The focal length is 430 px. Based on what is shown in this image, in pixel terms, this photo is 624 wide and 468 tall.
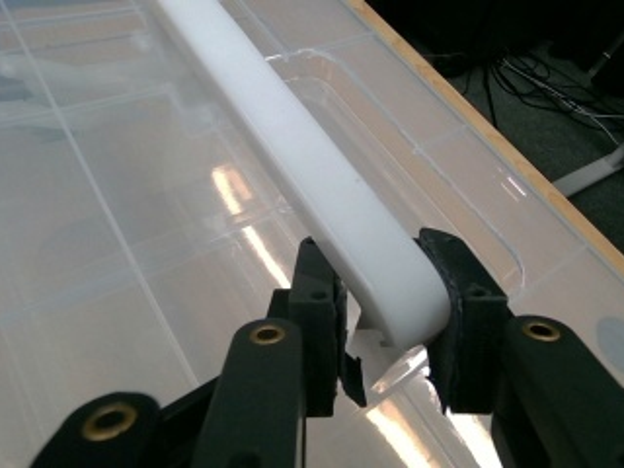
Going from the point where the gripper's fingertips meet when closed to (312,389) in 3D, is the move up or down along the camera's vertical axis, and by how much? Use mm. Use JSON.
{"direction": "down", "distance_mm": 21}

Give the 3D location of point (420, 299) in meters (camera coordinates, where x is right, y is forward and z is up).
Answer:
(0.021, 0.079, -0.012)

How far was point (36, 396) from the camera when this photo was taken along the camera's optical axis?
0.251 meters

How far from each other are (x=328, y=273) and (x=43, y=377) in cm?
24.7

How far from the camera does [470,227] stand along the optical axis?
1.210ft

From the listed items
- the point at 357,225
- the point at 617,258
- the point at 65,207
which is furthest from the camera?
the point at 617,258

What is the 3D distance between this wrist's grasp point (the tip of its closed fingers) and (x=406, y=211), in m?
0.266

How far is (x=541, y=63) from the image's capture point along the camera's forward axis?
177.4 centimetres

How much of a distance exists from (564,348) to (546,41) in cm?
224.1

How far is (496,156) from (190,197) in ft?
0.999

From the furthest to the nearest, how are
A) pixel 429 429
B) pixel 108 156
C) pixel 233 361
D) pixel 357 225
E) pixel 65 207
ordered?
1. pixel 108 156
2. pixel 65 207
3. pixel 429 429
4. pixel 357 225
5. pixel 233 361

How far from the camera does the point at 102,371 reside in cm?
26.3

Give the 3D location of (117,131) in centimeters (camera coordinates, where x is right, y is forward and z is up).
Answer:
(-15.7, 35.6, 8.3)

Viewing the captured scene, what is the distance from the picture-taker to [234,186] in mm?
342

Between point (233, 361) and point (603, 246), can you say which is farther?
point (603, 246)

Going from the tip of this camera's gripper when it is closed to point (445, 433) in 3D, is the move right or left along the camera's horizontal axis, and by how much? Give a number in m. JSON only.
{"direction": "right", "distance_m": 0.071}

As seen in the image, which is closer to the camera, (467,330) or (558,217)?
(467,330)

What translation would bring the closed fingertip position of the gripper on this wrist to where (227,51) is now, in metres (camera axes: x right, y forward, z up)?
(-0.040, 0.004, 0.056)

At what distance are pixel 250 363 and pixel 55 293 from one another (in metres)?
0.271

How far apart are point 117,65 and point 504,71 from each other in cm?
170.9

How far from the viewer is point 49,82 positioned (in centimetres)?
37.5

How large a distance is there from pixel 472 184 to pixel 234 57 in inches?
13.18

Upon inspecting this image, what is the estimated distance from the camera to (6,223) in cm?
30.4

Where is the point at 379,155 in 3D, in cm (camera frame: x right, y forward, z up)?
(6.4, 40.0, 7.5)

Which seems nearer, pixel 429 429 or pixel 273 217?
pixel 429 429

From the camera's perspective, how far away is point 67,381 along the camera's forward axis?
0.258 metres

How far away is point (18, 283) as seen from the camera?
0.284 m
